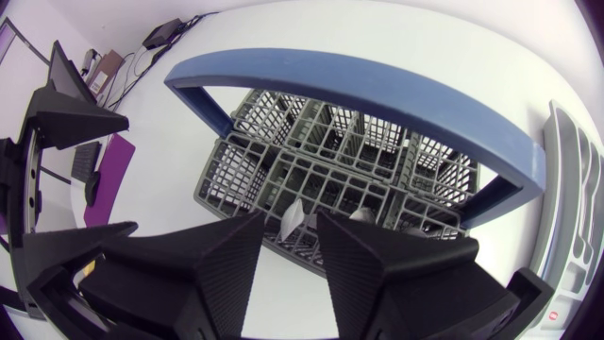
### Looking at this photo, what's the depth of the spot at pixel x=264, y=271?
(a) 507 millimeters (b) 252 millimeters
(b)

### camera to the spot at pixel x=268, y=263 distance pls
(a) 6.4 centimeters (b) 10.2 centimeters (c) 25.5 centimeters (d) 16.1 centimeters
(c)

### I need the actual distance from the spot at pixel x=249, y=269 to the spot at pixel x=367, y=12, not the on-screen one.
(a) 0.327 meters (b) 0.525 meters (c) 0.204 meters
(b)

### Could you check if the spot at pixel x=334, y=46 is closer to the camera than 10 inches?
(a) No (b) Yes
(a)

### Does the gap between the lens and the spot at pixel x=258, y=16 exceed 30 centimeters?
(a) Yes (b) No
(a)

